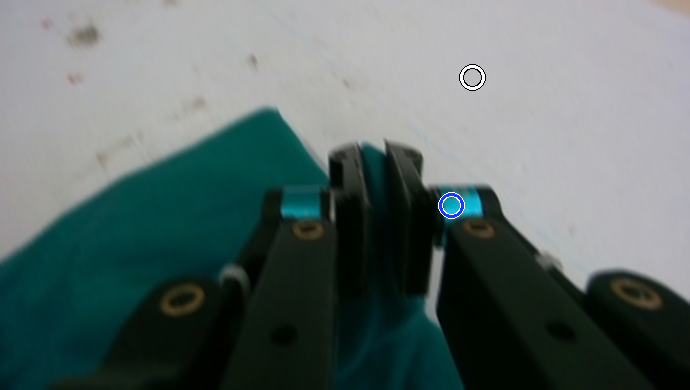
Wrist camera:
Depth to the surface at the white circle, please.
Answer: ~227 mm.
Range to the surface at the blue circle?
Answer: ~90 mm.
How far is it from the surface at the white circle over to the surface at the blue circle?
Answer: ~167 mm.
